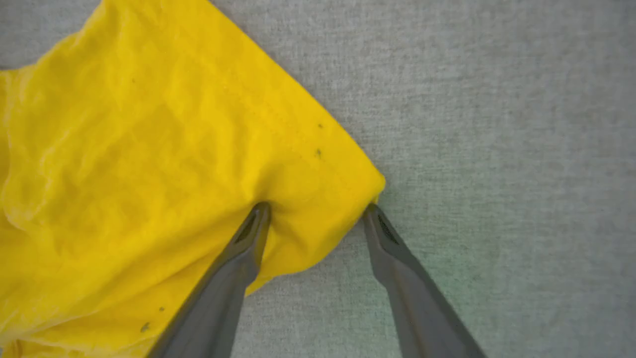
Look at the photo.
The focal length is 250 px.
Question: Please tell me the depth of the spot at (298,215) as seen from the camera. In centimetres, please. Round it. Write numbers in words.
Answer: Nine centimetres

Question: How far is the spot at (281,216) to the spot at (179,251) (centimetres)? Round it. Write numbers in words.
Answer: Four centimetres

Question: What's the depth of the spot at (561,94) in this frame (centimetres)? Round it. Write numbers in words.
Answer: Eight centimetres

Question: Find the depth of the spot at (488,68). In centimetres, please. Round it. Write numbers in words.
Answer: Eight centimetres

